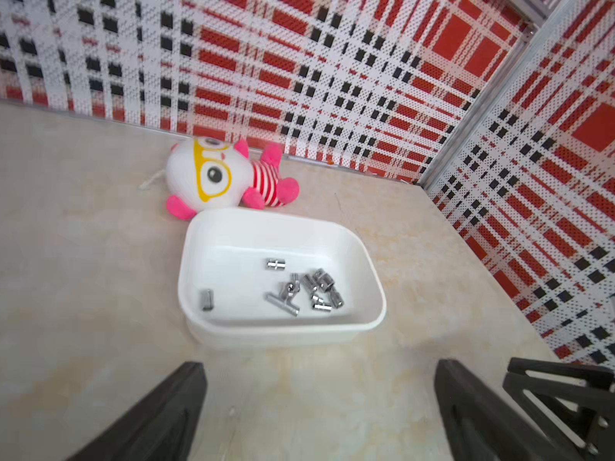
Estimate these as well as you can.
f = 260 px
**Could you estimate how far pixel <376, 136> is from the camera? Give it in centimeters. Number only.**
73.1

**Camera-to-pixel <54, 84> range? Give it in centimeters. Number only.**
47.0

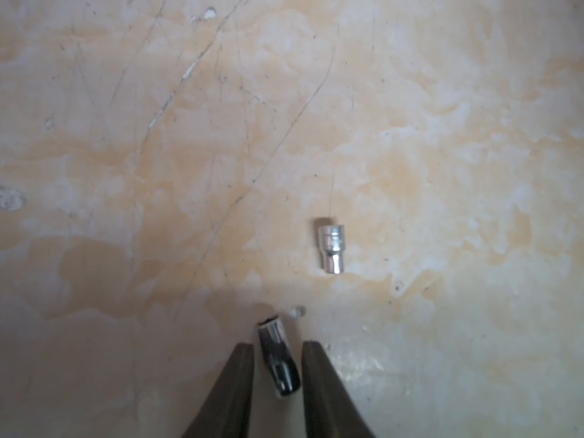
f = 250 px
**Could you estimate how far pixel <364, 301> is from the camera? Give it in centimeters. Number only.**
11.4

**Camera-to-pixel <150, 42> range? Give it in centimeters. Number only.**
11.3

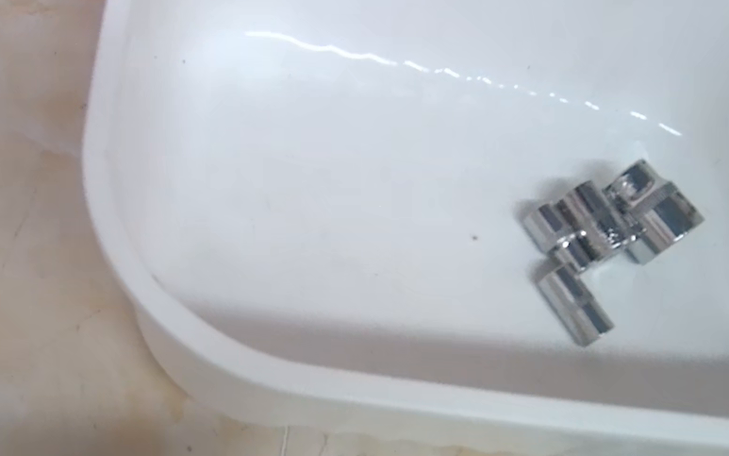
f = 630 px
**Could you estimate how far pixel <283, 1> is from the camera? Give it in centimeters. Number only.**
23.7

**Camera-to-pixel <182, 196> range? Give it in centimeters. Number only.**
20.2

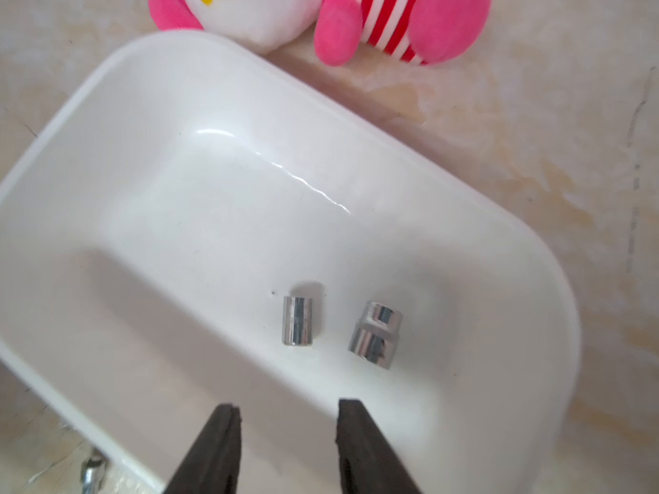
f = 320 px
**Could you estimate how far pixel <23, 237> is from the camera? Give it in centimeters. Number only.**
13.4

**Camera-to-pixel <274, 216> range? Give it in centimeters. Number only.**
20.1

